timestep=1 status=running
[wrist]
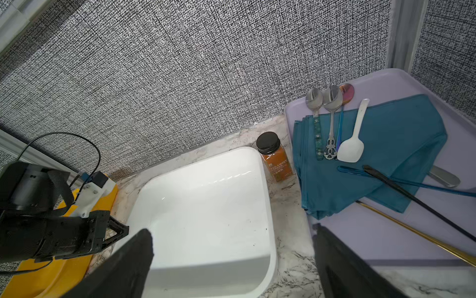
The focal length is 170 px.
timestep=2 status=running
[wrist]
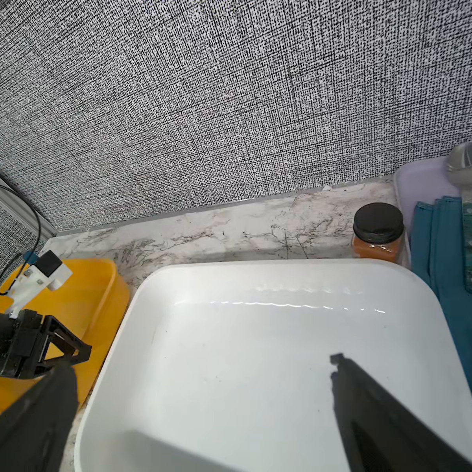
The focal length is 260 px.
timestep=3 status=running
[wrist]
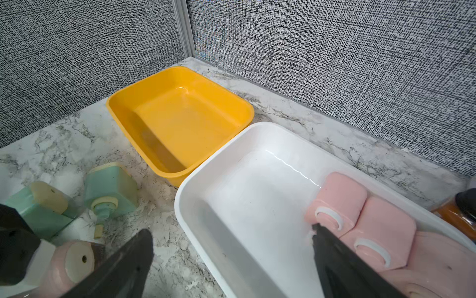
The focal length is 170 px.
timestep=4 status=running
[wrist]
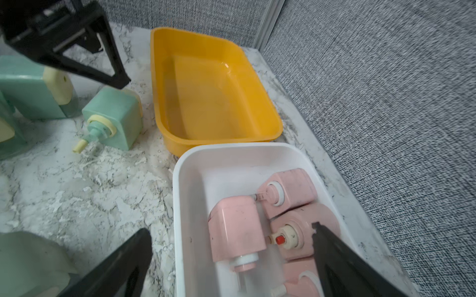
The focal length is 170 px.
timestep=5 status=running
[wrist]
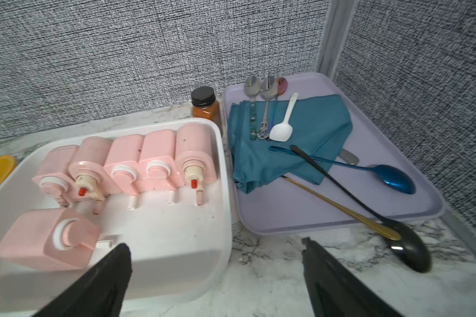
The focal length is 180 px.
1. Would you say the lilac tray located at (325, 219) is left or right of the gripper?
right
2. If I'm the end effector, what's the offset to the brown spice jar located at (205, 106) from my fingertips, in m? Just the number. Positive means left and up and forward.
0.020, 0.019, 0.247
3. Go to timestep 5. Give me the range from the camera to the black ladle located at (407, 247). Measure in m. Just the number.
0.204
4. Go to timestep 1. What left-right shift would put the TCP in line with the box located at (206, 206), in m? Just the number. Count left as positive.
0.060
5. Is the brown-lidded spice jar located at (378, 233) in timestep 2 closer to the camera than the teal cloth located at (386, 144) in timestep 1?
Yes.
